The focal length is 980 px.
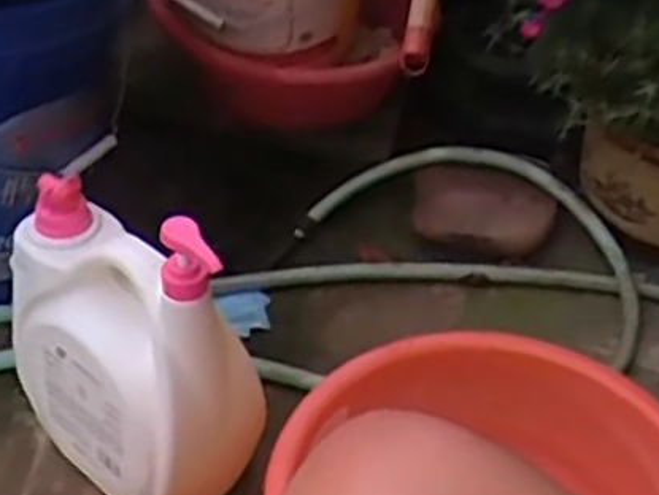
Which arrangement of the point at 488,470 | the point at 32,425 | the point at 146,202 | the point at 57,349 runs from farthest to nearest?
the point at 146,202 > the point at 32,425 > the point at 57,349 > the point at 488,470

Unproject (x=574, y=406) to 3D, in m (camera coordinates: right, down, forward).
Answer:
(0.216, 0.141, 0.860)

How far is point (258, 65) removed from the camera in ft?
3.847

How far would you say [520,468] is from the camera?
0.372 m

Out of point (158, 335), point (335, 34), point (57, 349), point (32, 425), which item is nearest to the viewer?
point (158, 335)

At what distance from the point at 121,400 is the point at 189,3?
0.559 metres

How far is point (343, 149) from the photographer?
129.5 cm

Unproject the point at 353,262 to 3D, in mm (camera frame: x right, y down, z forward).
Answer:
(28, 18, 1141)

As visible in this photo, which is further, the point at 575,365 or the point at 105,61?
the point at 105,61

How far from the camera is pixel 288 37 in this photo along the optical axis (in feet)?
3.902

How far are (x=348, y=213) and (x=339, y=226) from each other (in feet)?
0.091

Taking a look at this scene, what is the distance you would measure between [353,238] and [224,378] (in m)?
0.448

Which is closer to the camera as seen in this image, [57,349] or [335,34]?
[57,349]

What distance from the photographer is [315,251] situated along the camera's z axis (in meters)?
1.182

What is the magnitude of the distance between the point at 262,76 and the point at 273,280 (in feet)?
0.808

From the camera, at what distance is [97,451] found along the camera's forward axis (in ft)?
2.874

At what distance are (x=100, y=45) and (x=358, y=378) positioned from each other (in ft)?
1.496

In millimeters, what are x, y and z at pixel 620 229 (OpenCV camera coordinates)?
(328, -21, 1105)

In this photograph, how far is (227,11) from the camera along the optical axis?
3.900 feet

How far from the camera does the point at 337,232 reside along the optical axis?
1.212 metres

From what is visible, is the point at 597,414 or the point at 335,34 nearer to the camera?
the point at 597,414

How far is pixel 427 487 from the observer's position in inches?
13.95

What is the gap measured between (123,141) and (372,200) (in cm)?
32.9
